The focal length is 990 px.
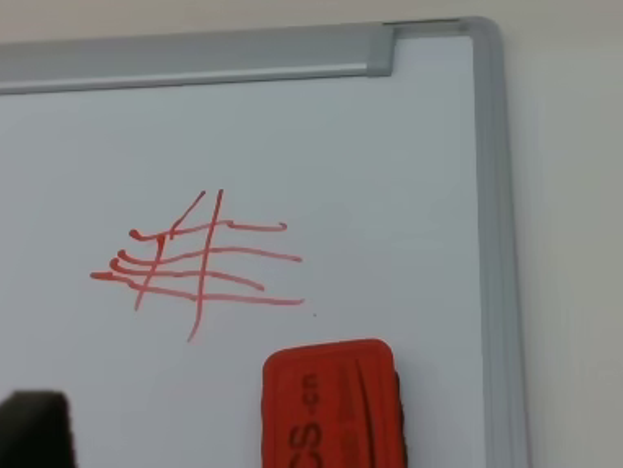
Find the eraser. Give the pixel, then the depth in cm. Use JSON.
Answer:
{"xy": [328, 452], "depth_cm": 40.1}

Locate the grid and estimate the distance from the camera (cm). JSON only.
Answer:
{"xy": [203, 261], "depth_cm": 51.3}

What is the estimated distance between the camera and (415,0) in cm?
65.2

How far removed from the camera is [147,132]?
589 mm

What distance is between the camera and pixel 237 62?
24.38 inches

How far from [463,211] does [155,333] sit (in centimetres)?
16.4

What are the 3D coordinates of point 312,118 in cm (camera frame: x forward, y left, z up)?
(57.5, 0.0, 6.7)

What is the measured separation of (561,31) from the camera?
602mm

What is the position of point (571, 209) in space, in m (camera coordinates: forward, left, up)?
(0.497, -0.132, 0.012)

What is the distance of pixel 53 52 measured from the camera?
2.155 ft

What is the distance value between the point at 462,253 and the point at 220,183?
14.4 cm

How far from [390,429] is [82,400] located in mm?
150

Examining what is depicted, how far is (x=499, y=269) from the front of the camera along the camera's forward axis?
475 mm

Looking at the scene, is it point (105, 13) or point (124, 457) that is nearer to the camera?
point (124, 457)

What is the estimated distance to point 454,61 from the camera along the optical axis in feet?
1.934

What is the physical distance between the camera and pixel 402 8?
648 mm

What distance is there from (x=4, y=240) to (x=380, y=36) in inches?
9.88

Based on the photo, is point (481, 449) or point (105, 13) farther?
point (105, 13)
